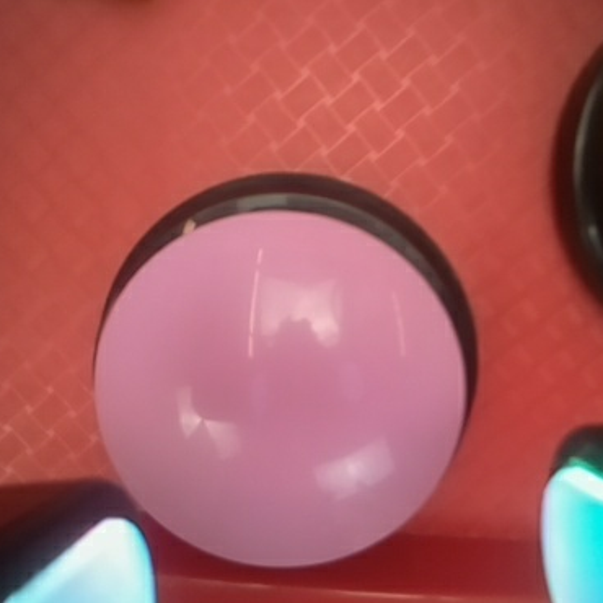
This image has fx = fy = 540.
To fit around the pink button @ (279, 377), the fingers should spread 2.8 in.
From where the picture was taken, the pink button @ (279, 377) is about 3.9 in away.
